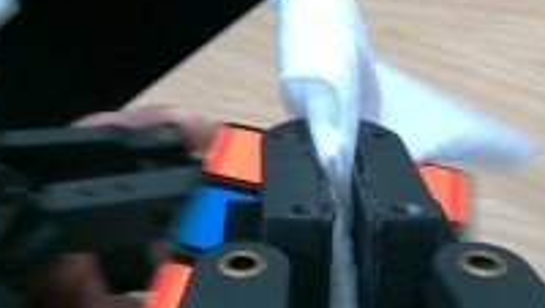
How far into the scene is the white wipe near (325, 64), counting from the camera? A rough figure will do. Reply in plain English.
The white wipe near (325, 64) sits 10 cm from the camera.
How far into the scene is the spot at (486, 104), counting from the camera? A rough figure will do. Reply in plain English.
The spot at (486, 104) sits 31 cm from the camera.
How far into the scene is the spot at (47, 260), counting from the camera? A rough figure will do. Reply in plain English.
The spot at (47, 260) sits 16 cm from the camera.
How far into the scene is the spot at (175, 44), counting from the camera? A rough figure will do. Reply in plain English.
The spot at (175, 44) sits 106 cm from the camera.
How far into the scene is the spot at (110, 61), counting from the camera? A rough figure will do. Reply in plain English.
The spot at (110, 61) sits 99 cm from the camera.
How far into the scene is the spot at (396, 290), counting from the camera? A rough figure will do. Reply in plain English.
The spot at (396, 290) sits 8 cm from the camera.
